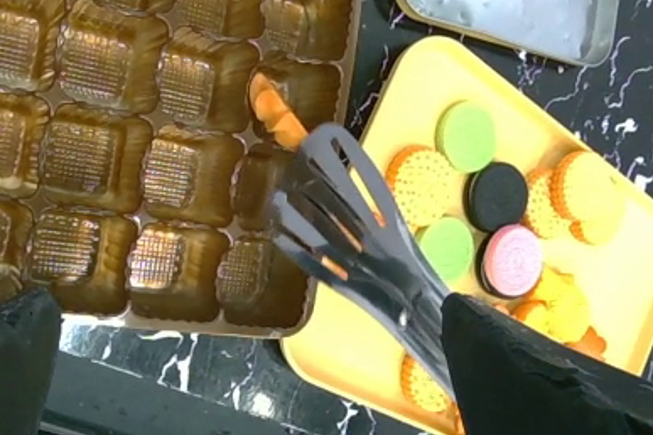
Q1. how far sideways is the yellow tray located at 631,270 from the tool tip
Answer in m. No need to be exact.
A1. 0.28 m to the right.

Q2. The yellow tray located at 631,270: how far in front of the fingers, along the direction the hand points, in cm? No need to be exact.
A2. Approximately 22 cm.

